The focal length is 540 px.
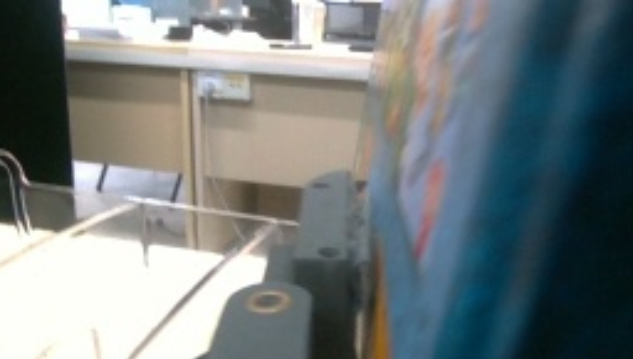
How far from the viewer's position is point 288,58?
1.485 m

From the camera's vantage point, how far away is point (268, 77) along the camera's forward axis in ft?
5.003

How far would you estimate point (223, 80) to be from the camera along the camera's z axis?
1.546 m

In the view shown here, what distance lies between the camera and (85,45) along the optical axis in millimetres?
1619

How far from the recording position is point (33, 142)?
4.658 feet

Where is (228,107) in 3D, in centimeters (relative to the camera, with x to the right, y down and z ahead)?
(-25.2, -20.8, 157.4)

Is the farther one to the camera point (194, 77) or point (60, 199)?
point (194, 77)

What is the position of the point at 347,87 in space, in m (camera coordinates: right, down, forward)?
(0.087, -0.253, 1.482)

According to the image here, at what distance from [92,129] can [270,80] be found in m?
0.601

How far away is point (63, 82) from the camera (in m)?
1.459

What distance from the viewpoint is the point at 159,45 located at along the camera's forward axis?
1.573 m

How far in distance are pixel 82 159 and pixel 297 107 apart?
72.9 cm

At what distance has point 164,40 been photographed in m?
1.668

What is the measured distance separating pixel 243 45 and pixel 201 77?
164mm

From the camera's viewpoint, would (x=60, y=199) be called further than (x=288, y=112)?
No

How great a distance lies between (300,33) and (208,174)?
21.27 inches
